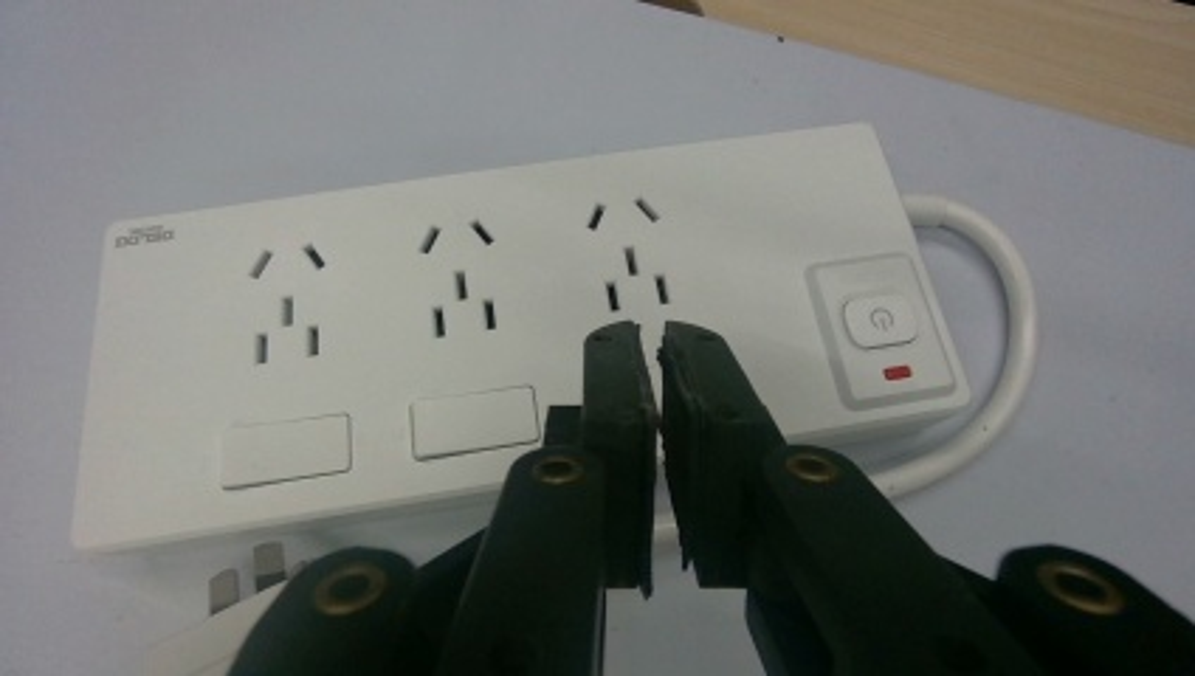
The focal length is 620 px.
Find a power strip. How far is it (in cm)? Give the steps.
Location: (342, 330)
Endpoints: (92, 389), (924, 270)
Apparent size = sqrt((924 - 92)**2 + (389 - 270)**2) = 840 px
True size ~ 20.8 cm
Depth = focal length * true size / apparent size = 620 * 20.8 / 840 = 15.4 cm
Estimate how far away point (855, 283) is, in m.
0.15
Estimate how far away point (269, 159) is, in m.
0.20
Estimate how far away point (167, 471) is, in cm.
14.0
